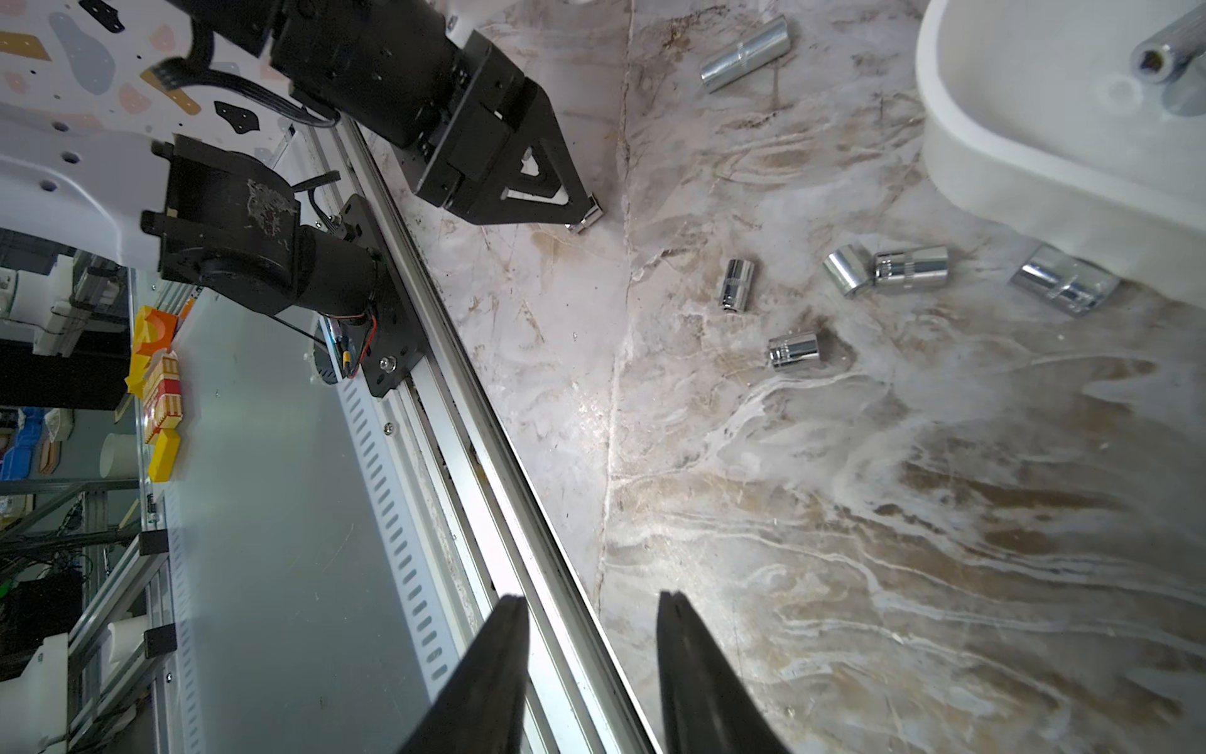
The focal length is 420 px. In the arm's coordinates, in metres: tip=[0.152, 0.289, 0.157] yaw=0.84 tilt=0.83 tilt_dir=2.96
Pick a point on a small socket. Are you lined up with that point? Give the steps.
Small socket: at (738, 273)
Spot straight below the gripper: (736, 539)
Error right in the picture ≈ 0.013 m
Error up in the picture ≈ 0.127 m
Picture right, in the arm's axes = (cos(yaw), sin(yaw)) = (cos(0.84), sin(0.84)) = (0.667, 0.745)
Picture up, in the arm's axes = (-sin(yaw), cos(yaw)) = (-0.745, 0.667)
Move = error right · picture right + error up · picture up = 0.013 · (0.667, 0.745) + 0.127 · (-0.745, 0.667) = (-0.086, 0.094) m
Target = tip + move = (0.152, 0.289) + (-0.086, 0.094) = (0.066, 0.383) m
Length of the move = √((-0.086)² + 0.094²) = 0.127 m
Lined up (within 0.02 m)? 0.127 ≥ 0.02, so no
